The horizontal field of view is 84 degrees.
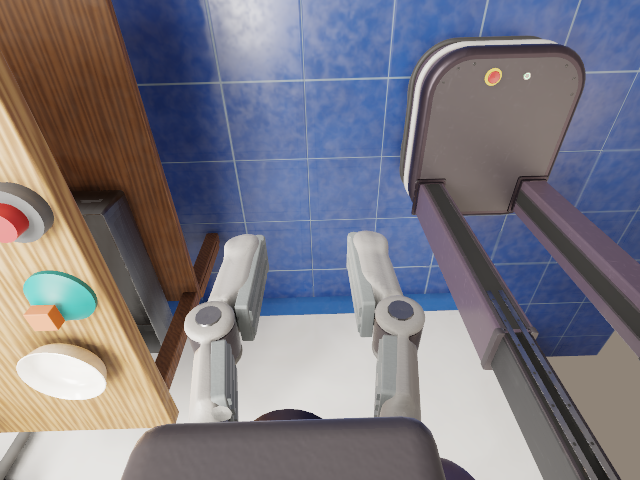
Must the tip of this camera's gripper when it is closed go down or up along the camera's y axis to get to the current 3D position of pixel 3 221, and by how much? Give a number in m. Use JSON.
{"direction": "up", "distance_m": 0.038}

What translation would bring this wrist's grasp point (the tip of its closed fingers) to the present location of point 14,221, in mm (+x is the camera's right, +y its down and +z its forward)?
(-466, -38, 432)

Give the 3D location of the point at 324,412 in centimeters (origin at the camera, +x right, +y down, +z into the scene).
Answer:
(1.8, 68.8, 142.9)

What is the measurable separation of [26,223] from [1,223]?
0.105 ft

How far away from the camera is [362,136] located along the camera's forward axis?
140.9cm

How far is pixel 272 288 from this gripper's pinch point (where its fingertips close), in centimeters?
180.4

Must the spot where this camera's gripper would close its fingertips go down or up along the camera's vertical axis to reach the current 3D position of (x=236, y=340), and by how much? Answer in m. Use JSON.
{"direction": "down", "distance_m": 0.017}

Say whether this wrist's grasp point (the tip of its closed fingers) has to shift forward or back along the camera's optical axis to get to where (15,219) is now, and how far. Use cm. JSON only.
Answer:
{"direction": "forward", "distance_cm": 43.5}

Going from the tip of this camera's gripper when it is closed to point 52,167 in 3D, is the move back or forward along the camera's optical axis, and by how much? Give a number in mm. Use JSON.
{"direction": "forward", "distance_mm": 470}

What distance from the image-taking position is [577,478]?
51.5 centimetres

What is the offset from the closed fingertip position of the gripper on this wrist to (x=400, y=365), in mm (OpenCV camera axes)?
(23, 18, -38)

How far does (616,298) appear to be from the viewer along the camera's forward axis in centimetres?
84.8

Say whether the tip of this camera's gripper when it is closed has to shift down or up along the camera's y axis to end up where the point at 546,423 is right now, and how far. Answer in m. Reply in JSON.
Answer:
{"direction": "down", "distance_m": 0.288}

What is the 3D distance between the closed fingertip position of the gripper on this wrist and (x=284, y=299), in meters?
1.840

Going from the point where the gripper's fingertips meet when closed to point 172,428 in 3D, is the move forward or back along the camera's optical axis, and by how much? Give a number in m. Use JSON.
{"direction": "back", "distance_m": 0.082}

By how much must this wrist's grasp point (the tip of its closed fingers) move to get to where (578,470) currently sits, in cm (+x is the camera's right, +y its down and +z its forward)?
(37.8, 32.3, 39.9)

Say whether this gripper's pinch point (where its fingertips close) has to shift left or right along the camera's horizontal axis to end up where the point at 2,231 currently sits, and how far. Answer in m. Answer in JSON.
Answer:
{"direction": "left", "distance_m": 0.487}

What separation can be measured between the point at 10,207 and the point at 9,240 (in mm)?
53

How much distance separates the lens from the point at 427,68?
109.6 centimetres

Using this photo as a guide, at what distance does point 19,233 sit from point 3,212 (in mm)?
38
